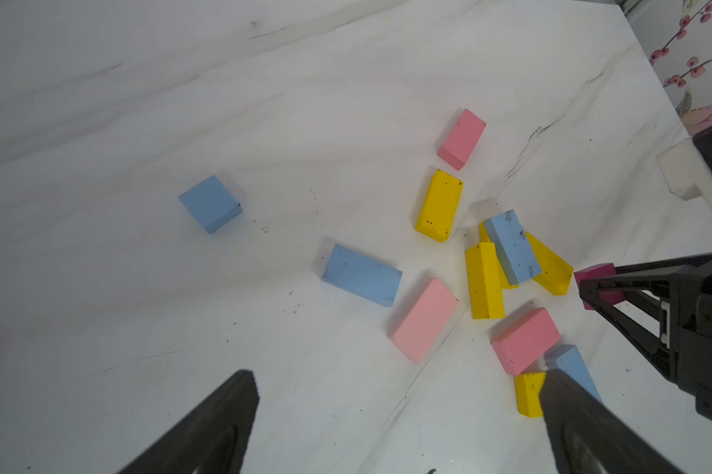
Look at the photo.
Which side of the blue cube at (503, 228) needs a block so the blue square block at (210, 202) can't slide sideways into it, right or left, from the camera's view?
left

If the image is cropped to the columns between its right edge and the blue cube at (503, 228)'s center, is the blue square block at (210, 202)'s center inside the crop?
no

